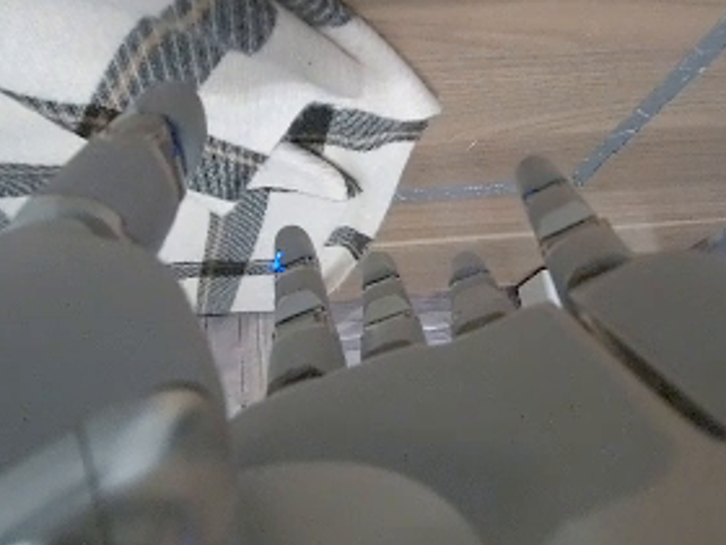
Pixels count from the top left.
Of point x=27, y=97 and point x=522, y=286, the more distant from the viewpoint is point x=522, y=286.
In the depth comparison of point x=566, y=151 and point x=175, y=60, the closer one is point x=175, y=60.
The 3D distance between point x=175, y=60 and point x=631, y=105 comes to 26 cm.
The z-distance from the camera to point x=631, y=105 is 34 cm.
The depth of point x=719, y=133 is 39 cm.
